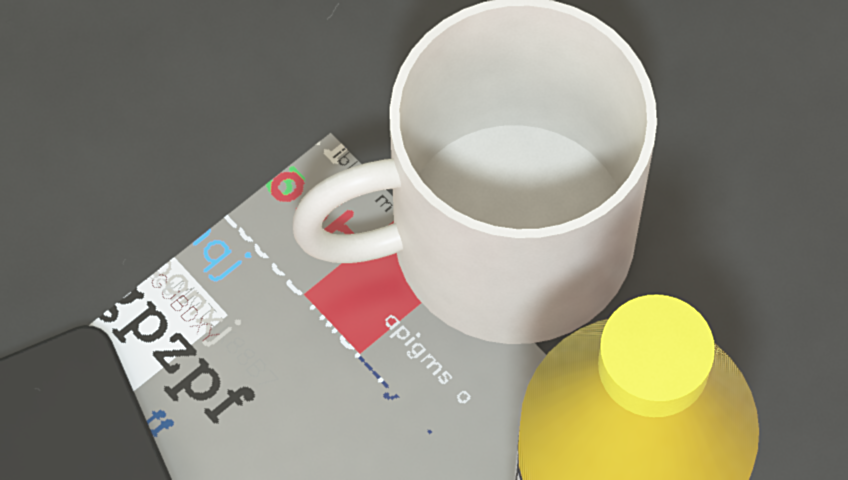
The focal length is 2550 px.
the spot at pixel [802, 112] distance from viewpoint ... 94.1cm
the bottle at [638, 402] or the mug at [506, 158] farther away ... The mug
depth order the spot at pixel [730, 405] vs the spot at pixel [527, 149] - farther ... The spot at pixel [527, 149]
